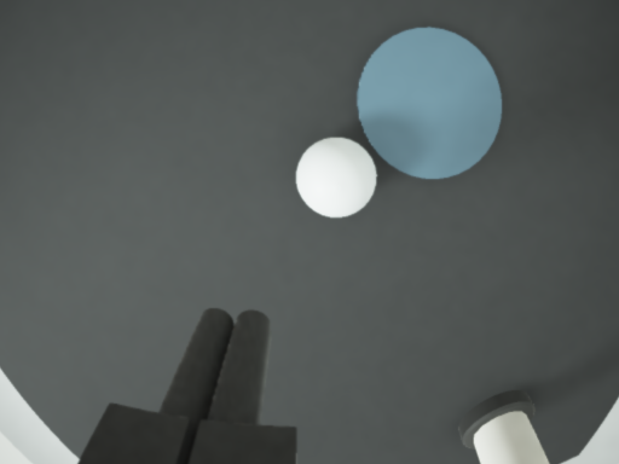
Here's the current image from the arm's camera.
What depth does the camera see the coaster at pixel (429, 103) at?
0.172 meters.
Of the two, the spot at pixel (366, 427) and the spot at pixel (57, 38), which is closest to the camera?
The spot at pixel (57, 38).
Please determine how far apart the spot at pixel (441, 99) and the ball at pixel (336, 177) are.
0.084 meters.
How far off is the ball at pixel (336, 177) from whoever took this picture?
0.153 meters.
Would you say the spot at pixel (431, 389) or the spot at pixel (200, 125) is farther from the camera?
The spot at pixel (431, 389).
